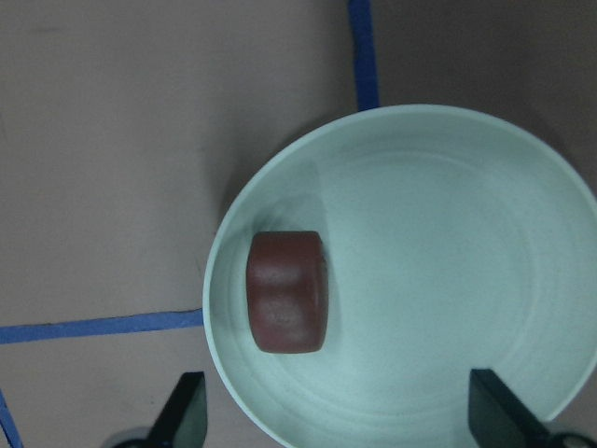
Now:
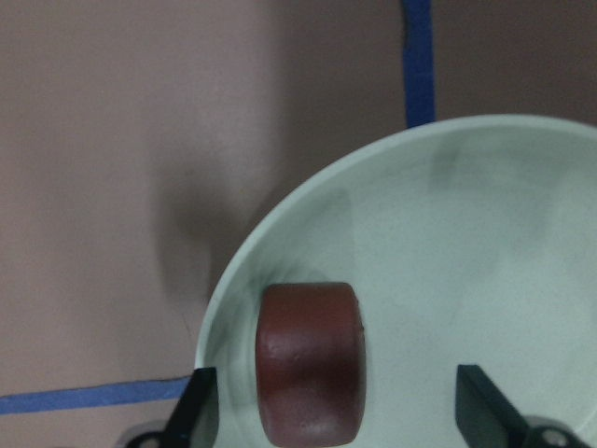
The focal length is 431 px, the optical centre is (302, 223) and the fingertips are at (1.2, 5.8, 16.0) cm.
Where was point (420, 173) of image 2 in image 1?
[368, 149]
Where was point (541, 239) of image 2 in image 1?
[465, 202]
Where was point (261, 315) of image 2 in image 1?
[250, 254]
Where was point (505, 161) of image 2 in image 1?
[431, 141]
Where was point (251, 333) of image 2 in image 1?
[244, 269]
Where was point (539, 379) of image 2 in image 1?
[473, 316]
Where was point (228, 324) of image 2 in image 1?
[227, 261]
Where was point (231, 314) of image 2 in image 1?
[230, 254]
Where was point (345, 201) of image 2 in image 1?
[314, 169]
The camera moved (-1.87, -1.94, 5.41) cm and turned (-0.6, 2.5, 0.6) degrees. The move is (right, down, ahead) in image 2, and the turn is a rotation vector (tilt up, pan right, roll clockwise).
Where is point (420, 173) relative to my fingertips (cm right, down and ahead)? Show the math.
Match in image 1: (368, 149)
Lens distortion: small
Corrected for the turn = (368, 149) rotated by (0.6, -2.5, -0.6) degrees = (348, 144)
Parallax in x = 348 - 420 = -72 px
Pixels from centre = 348 - 302 = 46 px
Depth = (focal length * move right - pixels from centre * move ahead) / parallax = (431 * (-1.87) - 46 * 5.41) / (-72) = (-805.97 - 248.86) / (-72) = -1054.83 / (-72) = 14.7 cm
Right of the camera = (x - centre x) * depth / focal length = (420 - 302) * 14.7 / 431 = 4.0 cm
Down from the camera = (y - centre y) * depth / focal length = (173 - 223) * 14.7 / 431 = -1.7 cm
Offset = (right, down, depth) - fingertips = (4.0, -1.7, 14.7) - (1.2, 5.8, 16.0) = (2.8, -7.5, -1.3) cm
Between the fingers? no
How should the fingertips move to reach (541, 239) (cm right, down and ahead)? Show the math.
Match in image 1: (465, 202)
Lens distortion: small
Corrected for the turn = (465, 202) rotated by (0.6, -2.5, -0.6) degrees = (444, 196)
Parallax in x = 444 - 541 = -97 px
Pixels from centre = 444 - 302 = 142 px
Depth = (focal length * move right - pixels from centre * move ahead) / parallax = (431 * (-1.87) - 142 * 5.41) / (-97) = (-805.97 - 768.22) / (-97) = -1574.19 / (-97) = 16.2 cm
Right of the camera = (x - centre x) * depth / focal length = (541 - 302) * 16.2 / 431 = 9.0 cm
Down from the camera = (y - centre y) * depth / focal length = (239 - 223) * 16.2 / 431 = 0.6 cm
Offset = (right, down, depth) - fingertips = (9.0, 0.6, 16.2) - (1.2, 5.8, 16.0) = (7.8, -5.2, 0.2) cm
Between the fingers? no
